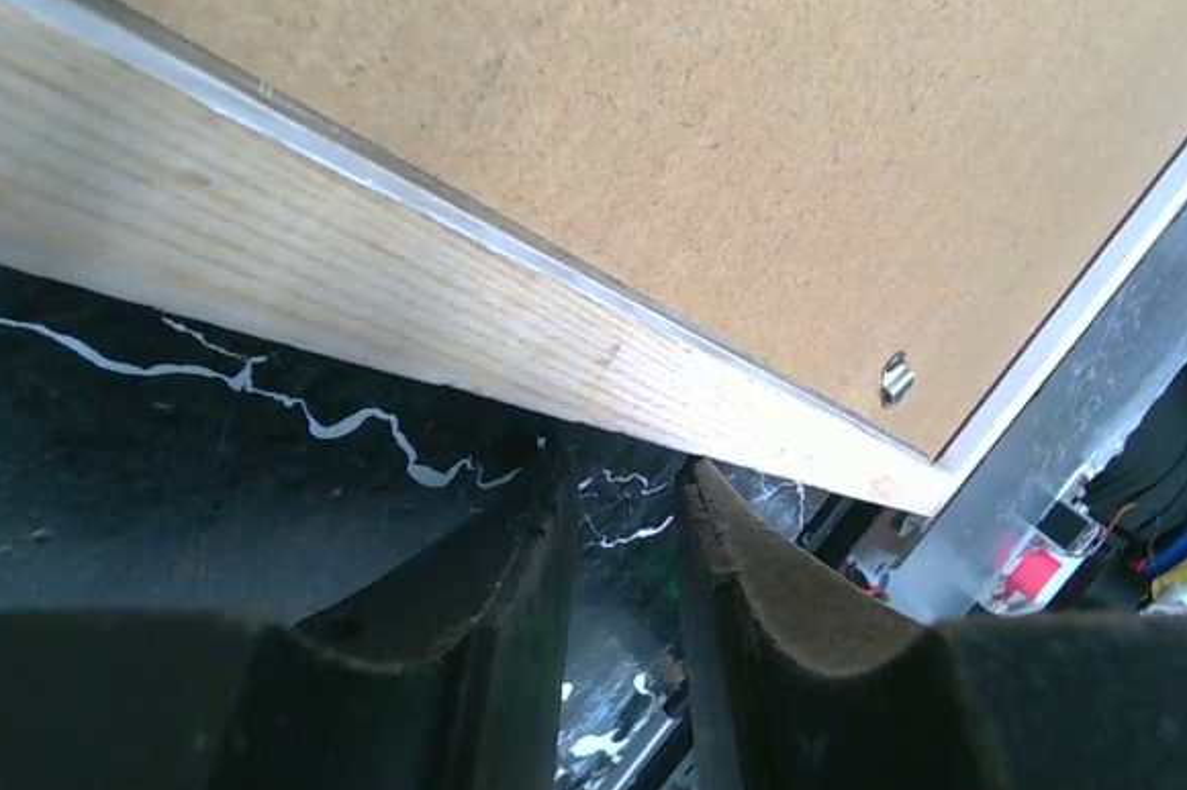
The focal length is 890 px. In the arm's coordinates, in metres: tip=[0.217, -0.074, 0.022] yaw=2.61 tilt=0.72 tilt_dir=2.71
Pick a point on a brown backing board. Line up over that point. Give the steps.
Brown backing board: pixel (826, 88)
Where the gripper would land: (590, 438)
Gap right in the picture ≈ 0.037 m
Gap up in the picture ≈ 0.057 m
Picture right, in the arm's axes = (cos(yaw), sin(yaw)) = (cos(2.61), sin(2.61)) = (-0.862, 0.507)
Picture up, in the arm's axes = (-sin(yaw), cos(yaw)) = (-0.507, -0.862)
Move = gap right × picture right + gap up × picture up = 0.037 × (-0.862, 0.507) + 0.057 × (-0.507, -0.862) = (-0.061, -0.030) m
New position = tip + move = (0.217, -0.074) + (-0.061, -0.030) = (0.156, -0.104) m
Length of the move = √((-0.061)² + (-0.030)²) = 0.068 m
Lined up before the move (within 0.02 m)? 0.068 ≥ 0.02, so no
